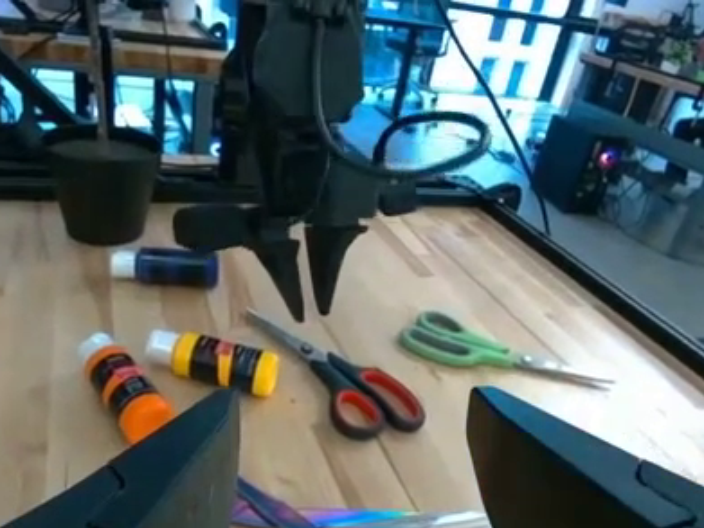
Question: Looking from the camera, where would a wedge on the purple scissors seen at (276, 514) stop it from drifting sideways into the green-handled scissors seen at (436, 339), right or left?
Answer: Right

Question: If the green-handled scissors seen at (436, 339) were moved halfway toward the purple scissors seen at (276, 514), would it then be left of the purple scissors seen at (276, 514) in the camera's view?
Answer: No

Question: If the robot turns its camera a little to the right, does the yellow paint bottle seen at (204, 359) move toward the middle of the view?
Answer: No

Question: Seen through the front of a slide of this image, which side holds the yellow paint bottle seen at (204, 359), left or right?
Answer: Left

